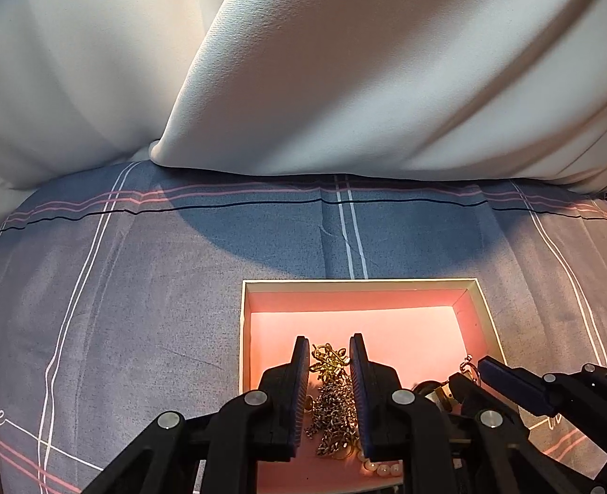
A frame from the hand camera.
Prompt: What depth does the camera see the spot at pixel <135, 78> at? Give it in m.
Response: About 0.240 m from the camera.

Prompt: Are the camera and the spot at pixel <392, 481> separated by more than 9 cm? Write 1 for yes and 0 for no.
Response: 1

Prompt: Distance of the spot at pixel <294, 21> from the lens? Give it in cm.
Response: It's roughly 10.8 cm from the lens.

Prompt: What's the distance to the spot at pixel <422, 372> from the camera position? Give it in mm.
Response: 217 mm from the camera.

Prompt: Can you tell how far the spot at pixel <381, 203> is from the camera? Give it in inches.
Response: About 13.3 in from the camera.

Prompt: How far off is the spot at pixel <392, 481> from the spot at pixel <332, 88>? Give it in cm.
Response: Around 26.3 cm.

